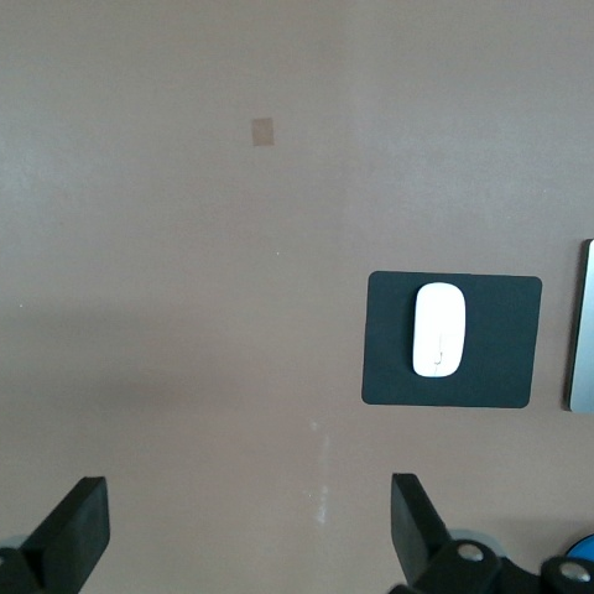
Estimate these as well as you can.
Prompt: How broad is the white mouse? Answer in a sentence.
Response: From the image, the width of the white mouse is estimated at 5.9 centimetres.

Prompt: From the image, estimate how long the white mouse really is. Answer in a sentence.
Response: The length of the white mouse is about 11.2 centimetres.

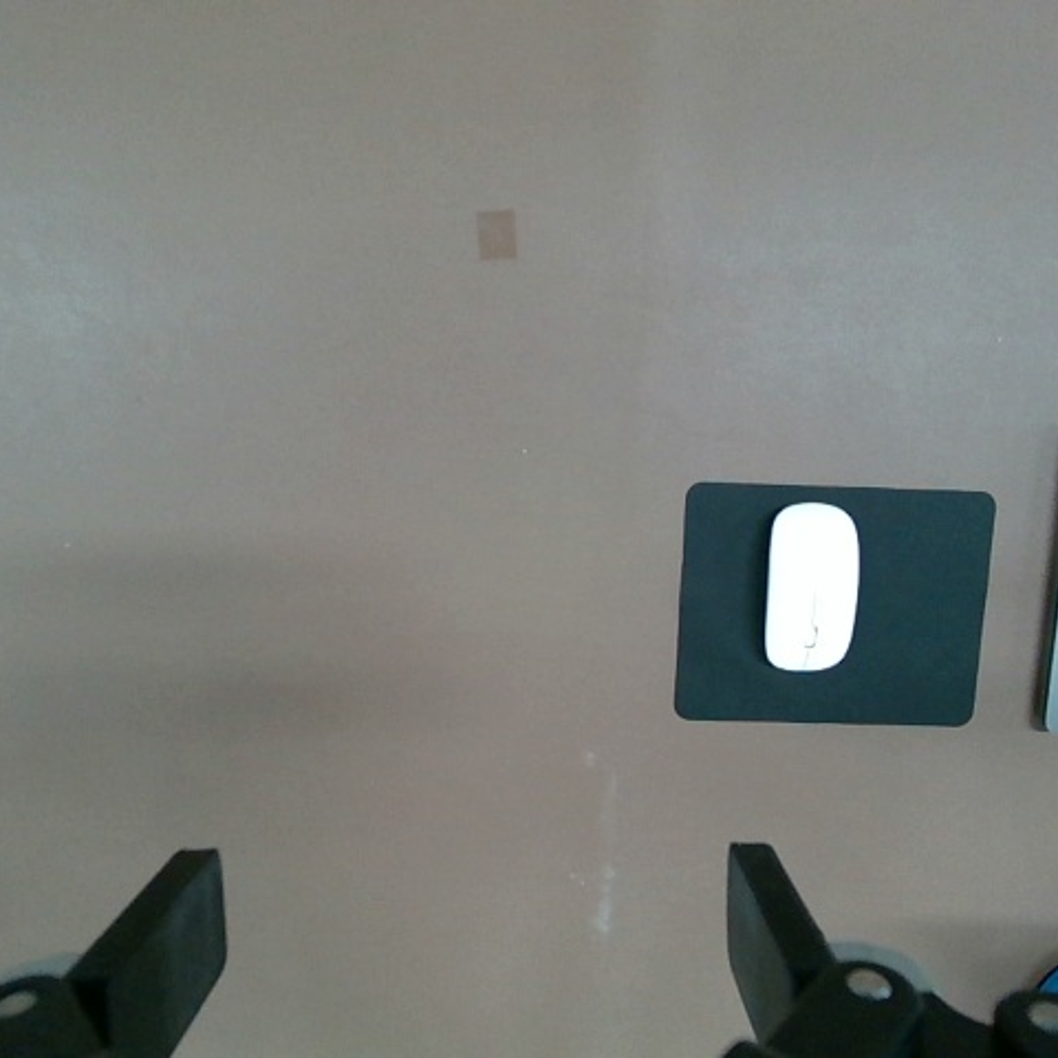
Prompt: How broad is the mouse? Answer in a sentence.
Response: From the image, the width of the mouse is estimated at 6.0 centimetres.

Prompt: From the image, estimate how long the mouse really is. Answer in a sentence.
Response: The length of the mouse is about 11.1 centimetres.

